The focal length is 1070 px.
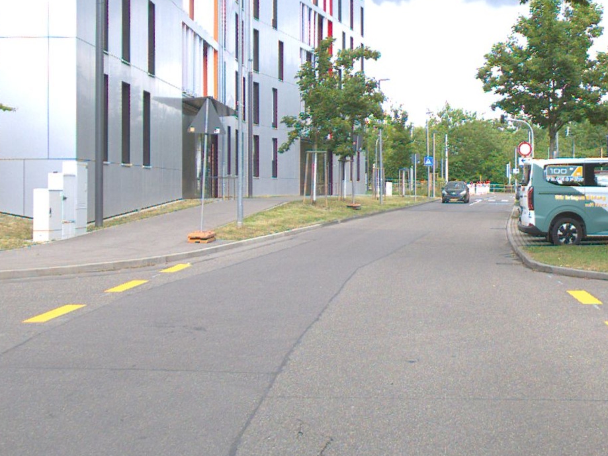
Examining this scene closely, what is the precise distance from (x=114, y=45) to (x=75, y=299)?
1645cm

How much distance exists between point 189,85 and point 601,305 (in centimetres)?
3054

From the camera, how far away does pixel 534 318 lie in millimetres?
11400

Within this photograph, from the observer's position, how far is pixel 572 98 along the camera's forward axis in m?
44.9

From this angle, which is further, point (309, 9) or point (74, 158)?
point (309, 9)

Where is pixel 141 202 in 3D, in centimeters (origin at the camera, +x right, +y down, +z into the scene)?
(-489, -73, 3290)

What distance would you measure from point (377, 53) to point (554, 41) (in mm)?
7684

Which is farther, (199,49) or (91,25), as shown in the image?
(199,49)

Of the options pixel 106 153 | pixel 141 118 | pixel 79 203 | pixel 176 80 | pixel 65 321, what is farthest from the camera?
pixel 176 80

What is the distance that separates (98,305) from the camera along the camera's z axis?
1330cm

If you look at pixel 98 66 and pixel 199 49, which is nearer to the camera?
pixel 98 66

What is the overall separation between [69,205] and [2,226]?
6.57ft

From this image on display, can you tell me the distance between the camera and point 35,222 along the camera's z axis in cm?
2646

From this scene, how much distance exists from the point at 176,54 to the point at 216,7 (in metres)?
10.6

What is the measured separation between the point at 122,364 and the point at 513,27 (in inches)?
1478

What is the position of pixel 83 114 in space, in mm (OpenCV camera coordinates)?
(-5369, -2646, 26676)

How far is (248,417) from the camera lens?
730 cm

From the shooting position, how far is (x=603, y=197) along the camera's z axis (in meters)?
23.5

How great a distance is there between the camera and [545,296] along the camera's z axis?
44.1 ft

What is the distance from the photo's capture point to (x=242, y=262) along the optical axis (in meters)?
20.1

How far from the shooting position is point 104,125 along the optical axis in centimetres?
2636

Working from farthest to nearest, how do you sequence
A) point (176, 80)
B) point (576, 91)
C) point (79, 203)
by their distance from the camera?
point (576, 91) → point (176, 80) → point (79, 203)

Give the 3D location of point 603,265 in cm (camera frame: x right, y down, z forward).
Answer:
(500, 61, 1757)
